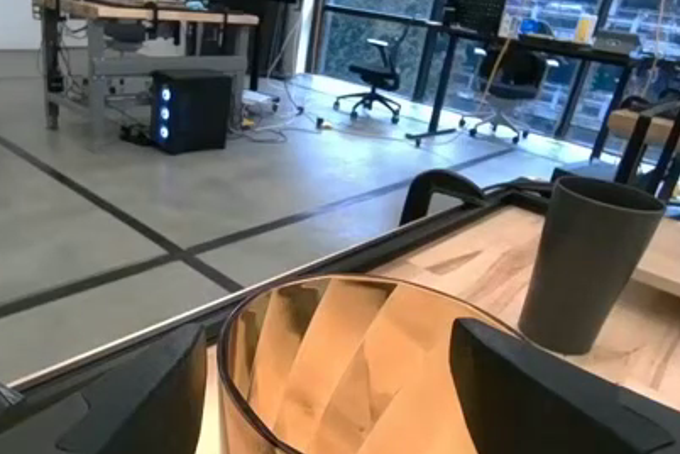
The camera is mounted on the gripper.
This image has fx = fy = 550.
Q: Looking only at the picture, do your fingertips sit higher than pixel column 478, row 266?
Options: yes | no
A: no
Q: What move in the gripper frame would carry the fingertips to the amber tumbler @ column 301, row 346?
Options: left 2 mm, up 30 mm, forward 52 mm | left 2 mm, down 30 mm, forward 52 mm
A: left 2 mm, down 30 mm, forward 52 mm
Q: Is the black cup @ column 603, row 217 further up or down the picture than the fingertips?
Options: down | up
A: up
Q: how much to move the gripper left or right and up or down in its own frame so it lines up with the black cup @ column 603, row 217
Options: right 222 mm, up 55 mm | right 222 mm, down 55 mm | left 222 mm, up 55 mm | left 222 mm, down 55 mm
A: right 222 mm, down 55 mm
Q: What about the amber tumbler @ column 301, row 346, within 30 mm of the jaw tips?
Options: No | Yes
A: No
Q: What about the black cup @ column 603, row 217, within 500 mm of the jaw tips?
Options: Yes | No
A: Yes
